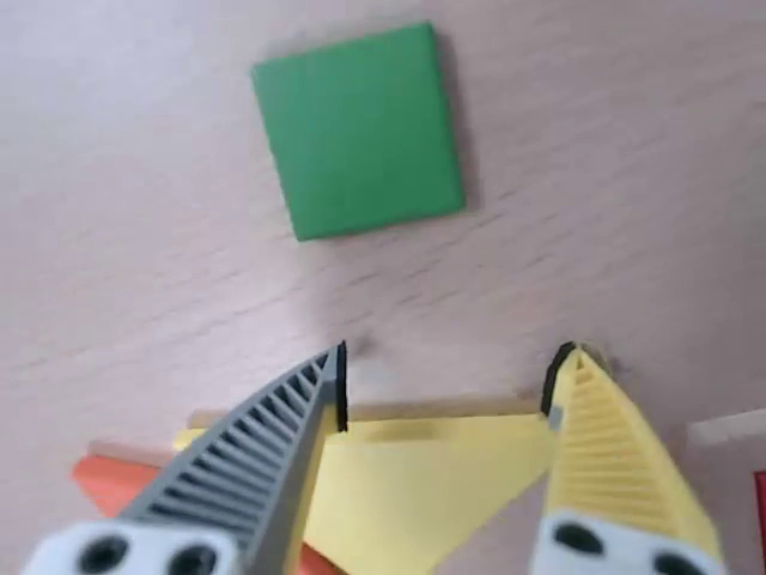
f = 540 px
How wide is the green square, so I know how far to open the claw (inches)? 1.4
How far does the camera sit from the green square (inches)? 4.1
